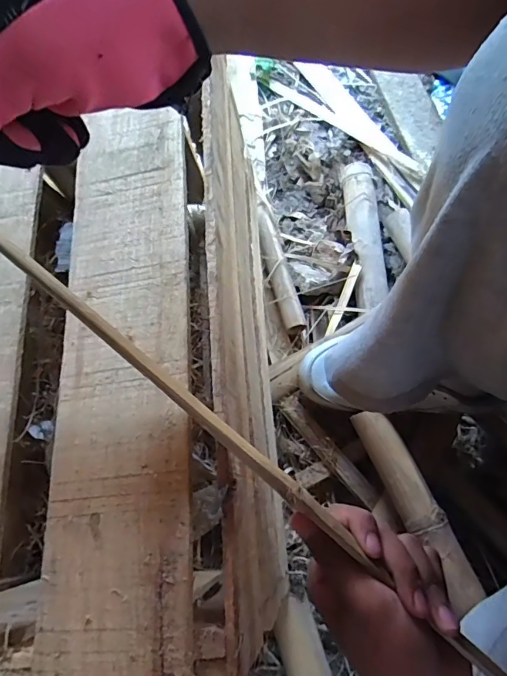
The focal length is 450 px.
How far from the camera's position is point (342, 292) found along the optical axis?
0.709 metres

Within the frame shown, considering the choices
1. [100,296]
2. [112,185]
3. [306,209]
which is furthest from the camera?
[306,209]

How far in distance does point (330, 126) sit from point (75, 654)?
35.12 inches

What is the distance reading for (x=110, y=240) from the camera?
344 millimetres

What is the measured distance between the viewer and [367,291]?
0.708 meters

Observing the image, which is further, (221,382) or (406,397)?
(406,397)

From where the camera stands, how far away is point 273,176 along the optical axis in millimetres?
865

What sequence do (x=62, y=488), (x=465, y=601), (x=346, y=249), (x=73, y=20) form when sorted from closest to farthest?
(x=73, y=20) → (x=62, y=488) → (x=465, y=601) → (x=346, y=249)

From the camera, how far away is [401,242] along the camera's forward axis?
74.4 centimetres

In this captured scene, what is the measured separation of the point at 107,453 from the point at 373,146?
0.773 meters

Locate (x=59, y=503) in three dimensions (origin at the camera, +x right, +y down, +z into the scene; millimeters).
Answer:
(-121, 103, 282)

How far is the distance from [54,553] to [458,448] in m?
0.576

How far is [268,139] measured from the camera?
2.888ft

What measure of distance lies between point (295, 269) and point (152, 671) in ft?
1.944

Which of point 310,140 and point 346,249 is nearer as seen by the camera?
point 346,249

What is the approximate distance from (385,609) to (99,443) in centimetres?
19.6

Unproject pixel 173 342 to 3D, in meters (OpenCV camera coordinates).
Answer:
(-0.054, 0.003, 0.306)

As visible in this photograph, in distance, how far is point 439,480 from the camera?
57.9cm

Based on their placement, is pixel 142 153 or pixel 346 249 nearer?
pixel 142 153

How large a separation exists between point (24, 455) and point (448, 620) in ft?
1.737

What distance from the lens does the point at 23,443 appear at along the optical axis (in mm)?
595

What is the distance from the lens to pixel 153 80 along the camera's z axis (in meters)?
0.210

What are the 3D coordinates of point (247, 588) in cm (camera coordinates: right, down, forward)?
(-0.4, 15.8, 28.6)
